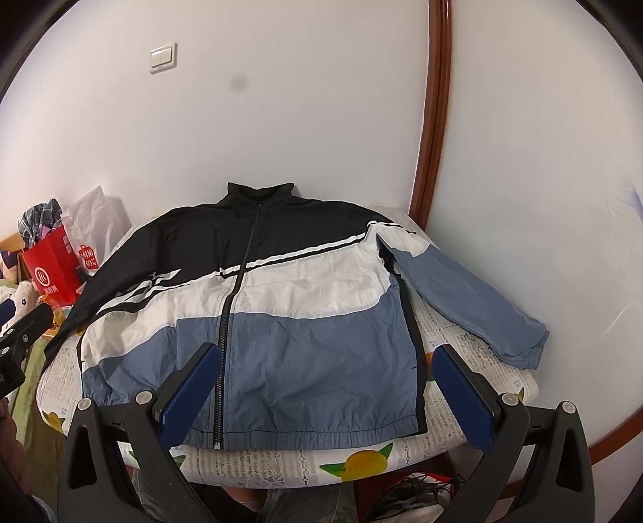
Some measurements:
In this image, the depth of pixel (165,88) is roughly 18.2 inches.
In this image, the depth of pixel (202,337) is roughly 12.1 inches.
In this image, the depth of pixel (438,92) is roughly 22.3 inches.
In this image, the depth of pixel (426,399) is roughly 10.6 inches.
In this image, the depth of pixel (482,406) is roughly 2.4 inches.
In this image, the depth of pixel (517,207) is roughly 16.1 inches.
